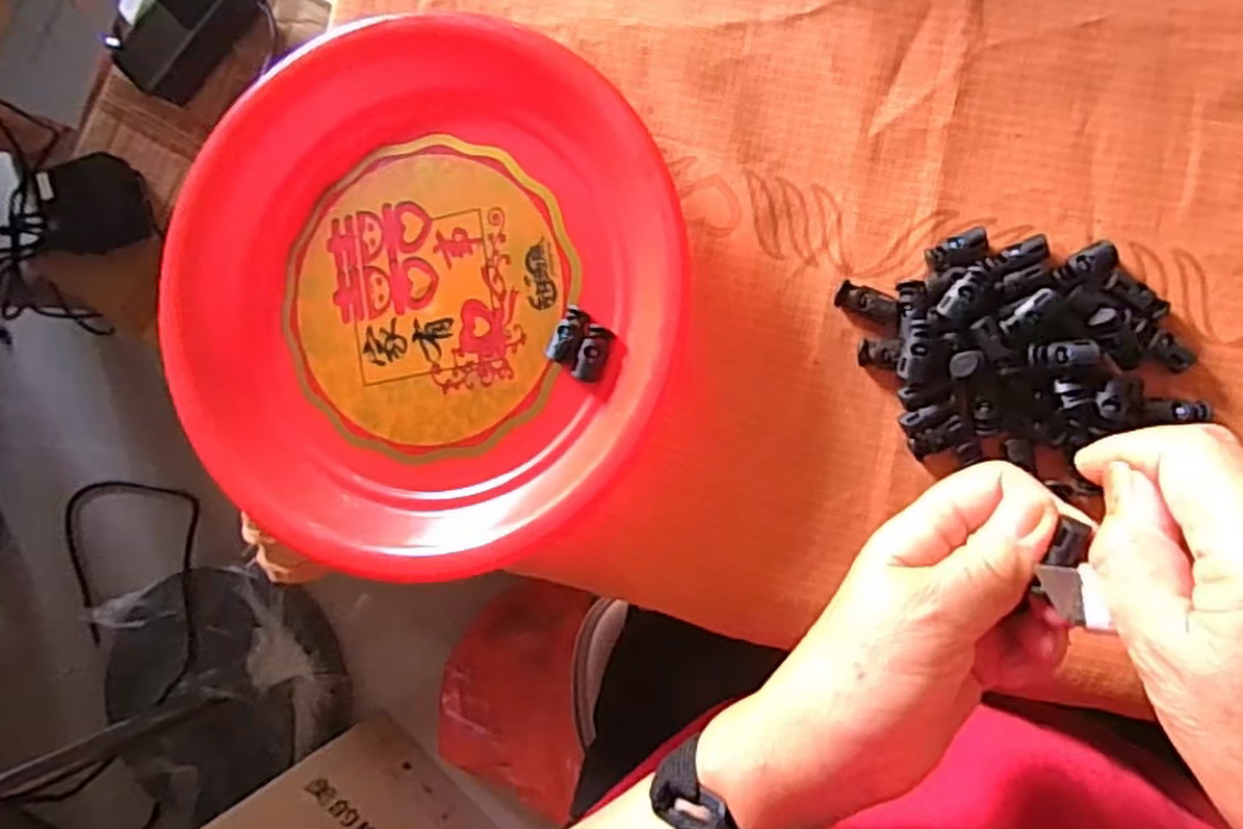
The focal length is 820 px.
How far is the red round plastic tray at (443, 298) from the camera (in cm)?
39.7
